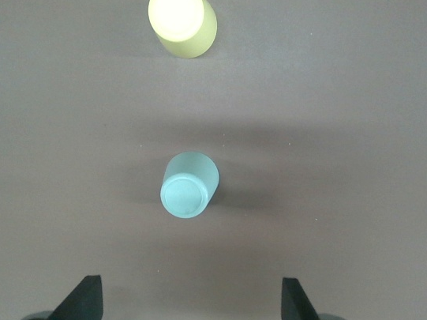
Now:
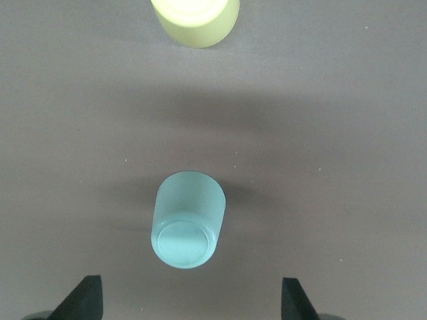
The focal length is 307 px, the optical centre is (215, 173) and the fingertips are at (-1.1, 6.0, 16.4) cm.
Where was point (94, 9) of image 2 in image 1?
[114, 36]
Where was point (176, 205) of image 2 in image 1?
[178, 169]
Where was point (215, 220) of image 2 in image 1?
[209, 182]
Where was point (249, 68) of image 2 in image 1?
[228, 69]
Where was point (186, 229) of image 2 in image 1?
[185, 185]
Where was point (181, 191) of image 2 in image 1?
[183, 162]
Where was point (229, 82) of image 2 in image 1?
[214, 81]
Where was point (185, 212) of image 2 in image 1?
[185, 173]
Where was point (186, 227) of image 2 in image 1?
[185, 183]
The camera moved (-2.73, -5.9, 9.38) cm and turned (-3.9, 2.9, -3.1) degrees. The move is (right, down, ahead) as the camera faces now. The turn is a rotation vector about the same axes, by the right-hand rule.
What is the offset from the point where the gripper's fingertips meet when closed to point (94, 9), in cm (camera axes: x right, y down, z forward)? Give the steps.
In image 1: (114, 36)
Lens distortion: small
Without the rotation = (114, 36) rotated by (3.9, -2.9, 3.1) degrees = (101, 1)
Parallax in y = 1 - 9 = -8 px, too small to triangulate
Depth by eye ≈ 27.8 cm
Right of the camera ≈ -11.1 cm
Down from the camera ≈ -15.0 cm
From the fingertips = (right, down, depth) - fingertips = (-11.1, -15.0, 27.8) - (-1.1, 6.0, 16.4) = (-10.0, -21.0, 11.4) cm
Would the fingertips close on that exact spot? no
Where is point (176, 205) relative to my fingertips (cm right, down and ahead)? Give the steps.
In image 1: (178, 169)
Lens distortion: small
Without the rotation = (178, 169) rotated by (3.9, -2.9, 3.1) degrees = (163, 146)
Parallax in y = 146 - 205 = -59 px
Pixels from centre = 146 - 173 = -27 px
Depth = (focal length * move down - pixels from centre * move ahead) / parallax = (307 * (-5.9) - (-27) * 9.38) / (-59) = (-1811.3 - (-253.26)) / (-59) = -1558.04 / (-59) = 26.4 cm
Right of the camera = (x - centre x) * depth / focal length = (176 - 215) * 26.4 / 307 = -3.4 cm
Down from the camera = (y - centre y) * depth / focal length = (205 - 173) * 26.4 / 307 = 2.8 cm
From the fingertips = (right, down, depth) - fingertips = (-3.4, 2.8, 26.4) - (-1.1, 6.0, 16.4) = (-2.3, -3.2, 10.0) cm
Would the fingertips close on that exact spot? no
